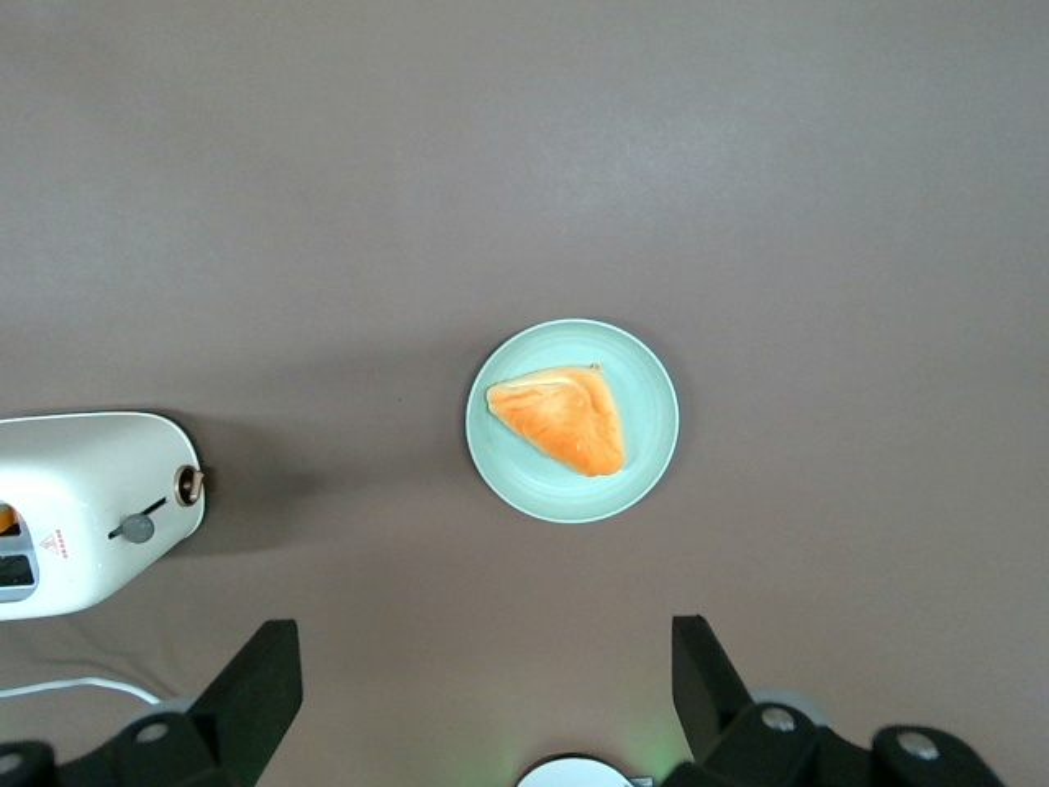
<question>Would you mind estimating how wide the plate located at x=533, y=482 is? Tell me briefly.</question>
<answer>My estimate is 199 mm.</answer>
